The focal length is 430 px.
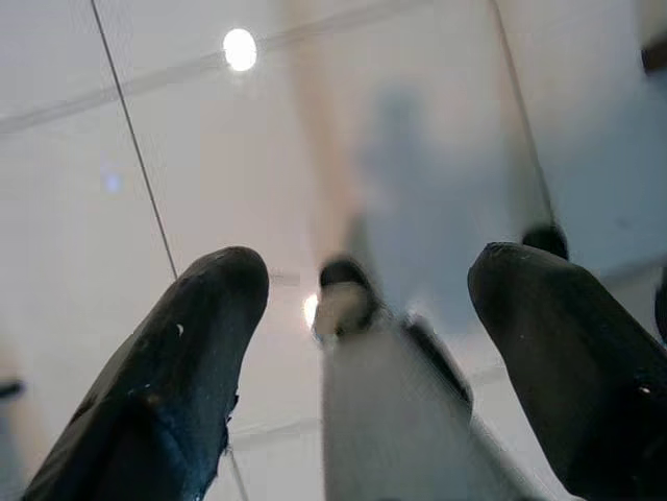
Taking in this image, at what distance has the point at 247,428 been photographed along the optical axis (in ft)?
2.121

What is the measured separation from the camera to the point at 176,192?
0.629 m

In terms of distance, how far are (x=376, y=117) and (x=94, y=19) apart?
0.433 meters

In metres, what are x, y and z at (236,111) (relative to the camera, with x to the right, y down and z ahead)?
(-0.150, -0.204, 0.616)

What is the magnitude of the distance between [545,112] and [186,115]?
523 mm

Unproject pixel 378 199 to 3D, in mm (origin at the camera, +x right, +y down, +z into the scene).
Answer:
(58, -75, 622)

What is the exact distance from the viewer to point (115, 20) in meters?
0.610

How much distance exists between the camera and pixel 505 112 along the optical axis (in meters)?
0.612

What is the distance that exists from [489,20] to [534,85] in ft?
0.367

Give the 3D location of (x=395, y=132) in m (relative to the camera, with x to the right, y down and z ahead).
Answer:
(0.081, -0.172, 0.612)

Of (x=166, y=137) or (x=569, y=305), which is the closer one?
(x=569, y=305)

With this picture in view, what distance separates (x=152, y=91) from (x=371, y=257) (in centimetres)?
40.2

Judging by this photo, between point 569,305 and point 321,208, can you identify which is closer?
point 569,305

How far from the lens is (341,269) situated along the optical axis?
24.17 inches

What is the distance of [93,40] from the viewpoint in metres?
0.612

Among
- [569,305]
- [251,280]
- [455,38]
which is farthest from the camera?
[455,38]

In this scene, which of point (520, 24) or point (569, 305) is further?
point (520, 24)

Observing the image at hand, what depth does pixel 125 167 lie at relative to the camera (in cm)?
62.6

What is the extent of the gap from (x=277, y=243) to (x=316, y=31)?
30.8 cm

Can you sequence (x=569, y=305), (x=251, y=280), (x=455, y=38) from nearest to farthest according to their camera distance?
(x=569, y=305)
(x=251, y=280)
(x=455, y=38)

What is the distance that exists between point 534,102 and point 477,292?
0.606m

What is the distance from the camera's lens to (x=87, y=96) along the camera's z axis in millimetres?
617

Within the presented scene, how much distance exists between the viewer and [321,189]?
0.622m
